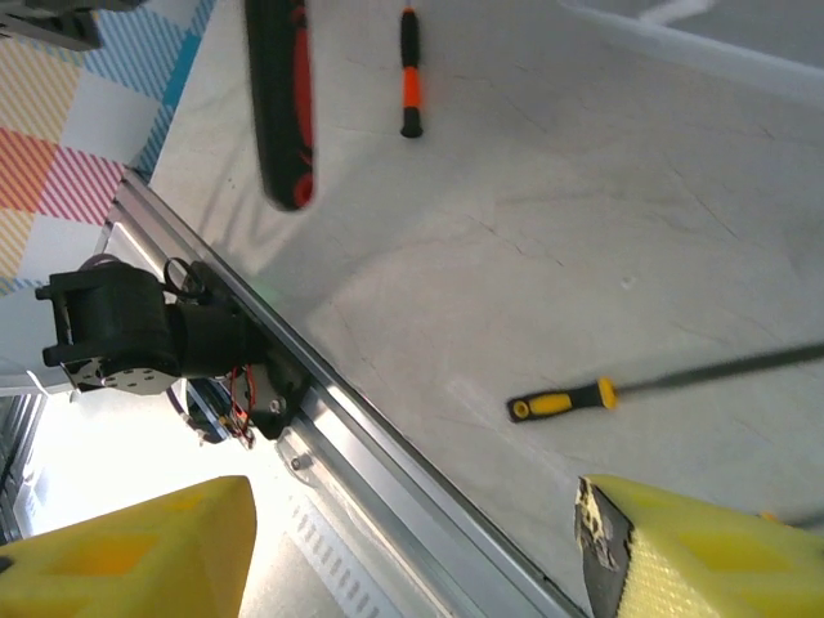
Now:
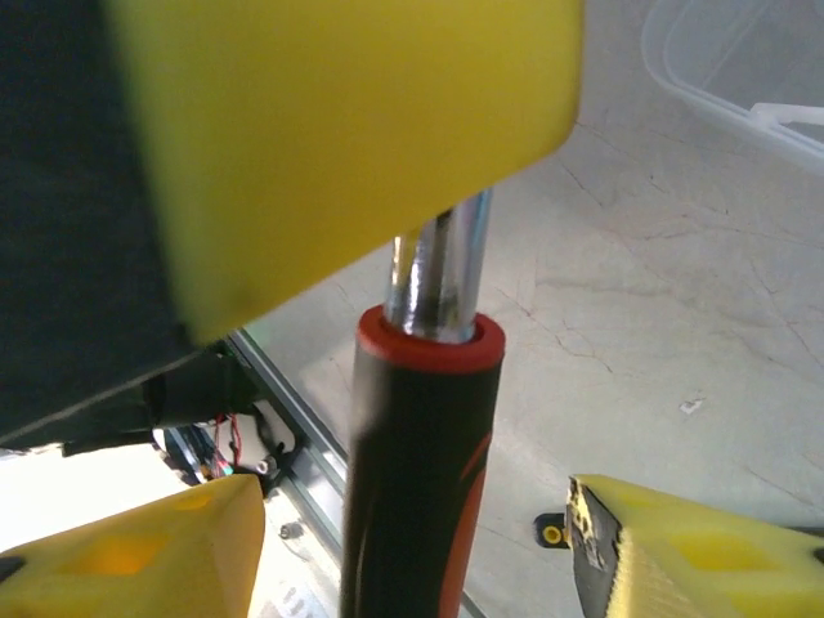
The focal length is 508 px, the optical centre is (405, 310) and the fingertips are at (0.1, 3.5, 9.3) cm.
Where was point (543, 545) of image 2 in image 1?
[515, 420]
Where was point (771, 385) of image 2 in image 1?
[690, 251]
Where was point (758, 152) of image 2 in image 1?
[657, 62]
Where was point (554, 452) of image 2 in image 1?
[520, 344]
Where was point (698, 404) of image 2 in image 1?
[634, 279]
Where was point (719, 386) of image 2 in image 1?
[648, 261]
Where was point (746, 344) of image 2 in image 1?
[666, 222]
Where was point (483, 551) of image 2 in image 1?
[468, 445]
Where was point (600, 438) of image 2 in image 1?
[557, 324]
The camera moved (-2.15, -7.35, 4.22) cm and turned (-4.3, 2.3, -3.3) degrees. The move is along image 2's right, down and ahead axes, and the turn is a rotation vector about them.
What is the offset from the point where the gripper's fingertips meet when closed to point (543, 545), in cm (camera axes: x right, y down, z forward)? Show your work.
Same point in image 1: (515, 420)
Lens distortion: small
Without the rotation = (515, 420) rotated by (4.3, -2.3, 3.3) degrees = (487, 385)
Disparity in y = 385 - 545 = -160 px
Pixels from centre = 385 - 310 = 75 px
Depth = (focal length · move down - pixels from centre · move ahead) / disparity = (508 · (-7.35) - 75 · 4.22) / (-160) = (-3733.8 - 316.5) / (-160) = -4050.3 / (-160) = 25.3 cm
Right of the camera = (x - centre x) · depth / focal length = (543 - 405) · 25.3 / 508 = 6.9 cm
Down from the camera = (y - centre y) · depth / focal length = (545 - 310) · 25.3 / 508 = 11.7 cm
From the fingertips = (right, down, depth) - fingertips = (6.9, 11.7, 25.3) - (0.1, 3.5, 9.3) = (6.8, 8.2, 16.0) cm
Would closing now pinch that exact spot? no
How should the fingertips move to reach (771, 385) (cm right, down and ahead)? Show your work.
Same point in image 1: (690, 251)
Lens distortion: small
Without the rotation = (690, 251) rotated by (4.3, -2.3, 3.3) degrees = (670, 230)
Disparity in y = 230 - 385 = -155 px
Pixels from centre = 230 - 310 = -80 px
Depth = (focal length · move down - pixels from centre · move ahead) / disparity = (508 · (-7.35) - (-80) · 4.22) / (-155) = (-3733.8 - (-337.6)) / (-155) = -3396.2 / (-155) = 21.9 cm
Right of the camera ≈ 16.0 cm
Down from the camera ≈ 3.3 cm
From the fingertips = (right, down, depth) - fingertips = (16.0, 3.3, 21.9) - (0.1, 3.5, 9.3) = (15.9, -0.2, 12.6) cm
Would closing now pinch that exact spot? no
